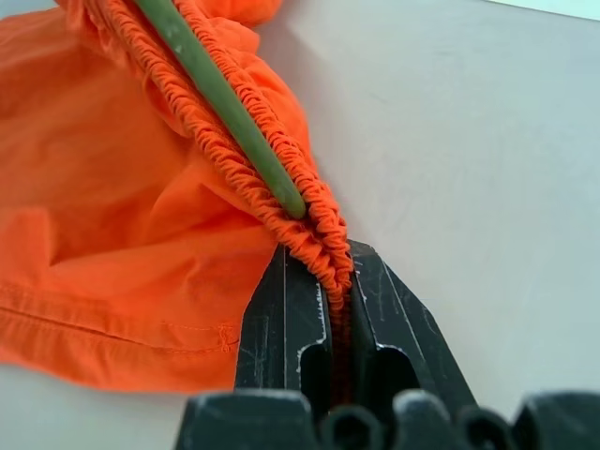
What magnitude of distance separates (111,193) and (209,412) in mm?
114

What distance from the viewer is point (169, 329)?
0.116 m

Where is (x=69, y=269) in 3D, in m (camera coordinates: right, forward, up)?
(-0.081, 0.130, -0.016)

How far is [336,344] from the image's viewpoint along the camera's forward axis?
0.223 feet

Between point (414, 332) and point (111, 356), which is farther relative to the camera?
point (111, 356)

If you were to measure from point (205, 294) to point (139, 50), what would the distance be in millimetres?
71

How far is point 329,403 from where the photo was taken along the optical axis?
2.54 inches

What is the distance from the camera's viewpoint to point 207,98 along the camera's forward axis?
0.071 m

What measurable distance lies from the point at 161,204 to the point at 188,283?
0.091 feet

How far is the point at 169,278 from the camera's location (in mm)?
118

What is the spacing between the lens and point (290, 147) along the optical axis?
71 millimetres

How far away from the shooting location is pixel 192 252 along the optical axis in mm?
116

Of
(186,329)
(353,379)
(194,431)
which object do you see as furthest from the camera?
(186,329)

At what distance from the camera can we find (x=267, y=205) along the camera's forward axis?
0.231 ft

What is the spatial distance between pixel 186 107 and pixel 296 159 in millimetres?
24

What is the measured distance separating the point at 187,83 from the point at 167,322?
76mm

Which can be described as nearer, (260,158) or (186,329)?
(260,158)

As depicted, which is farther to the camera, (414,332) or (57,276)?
(57,276)

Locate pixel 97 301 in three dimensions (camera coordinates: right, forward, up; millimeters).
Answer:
(-67, 125, -26)

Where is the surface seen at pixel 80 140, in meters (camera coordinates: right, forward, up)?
(-0.093, 0.158, 0.037)

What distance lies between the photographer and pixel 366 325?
61 mm

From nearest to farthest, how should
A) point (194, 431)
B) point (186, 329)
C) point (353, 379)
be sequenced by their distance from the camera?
point (194, 431) → point (353, 379) → point (186, 329)

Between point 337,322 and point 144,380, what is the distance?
8.1 centimetres
